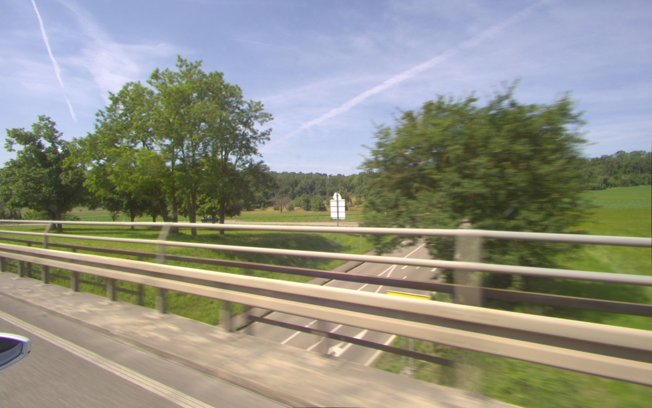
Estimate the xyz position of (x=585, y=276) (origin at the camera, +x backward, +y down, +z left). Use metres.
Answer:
(-15.24, 2.92, -11.87)

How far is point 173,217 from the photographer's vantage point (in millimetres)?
35612

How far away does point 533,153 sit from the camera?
1078 cm

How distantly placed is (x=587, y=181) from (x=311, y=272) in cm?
2282

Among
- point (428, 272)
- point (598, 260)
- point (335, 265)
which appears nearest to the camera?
point (598, 260)

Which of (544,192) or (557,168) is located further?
(544,192)

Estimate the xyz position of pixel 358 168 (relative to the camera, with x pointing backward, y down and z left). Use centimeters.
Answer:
(-1351, -164, -129)

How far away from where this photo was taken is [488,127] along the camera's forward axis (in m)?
9.88

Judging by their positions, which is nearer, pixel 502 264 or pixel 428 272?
pixel 502 264

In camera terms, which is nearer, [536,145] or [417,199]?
[536,145]

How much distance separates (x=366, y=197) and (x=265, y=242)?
21.9m

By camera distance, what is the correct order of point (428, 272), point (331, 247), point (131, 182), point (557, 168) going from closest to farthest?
point (557, 168) < point (131, 182) < point (428, 272) < point (331, 247)

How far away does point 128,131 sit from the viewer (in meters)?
32.1

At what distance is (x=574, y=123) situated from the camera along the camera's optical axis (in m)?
11.0

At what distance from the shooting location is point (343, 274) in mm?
29988

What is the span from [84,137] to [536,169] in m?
36.6

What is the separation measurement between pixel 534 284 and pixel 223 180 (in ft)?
83.7

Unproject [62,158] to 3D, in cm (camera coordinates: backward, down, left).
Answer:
(-3628, -544, 2867)

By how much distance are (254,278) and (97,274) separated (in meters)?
21.3

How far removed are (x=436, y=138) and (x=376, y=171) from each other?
3687mm

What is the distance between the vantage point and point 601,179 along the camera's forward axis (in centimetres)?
997

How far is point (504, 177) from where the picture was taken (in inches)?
398

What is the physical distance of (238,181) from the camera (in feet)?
117
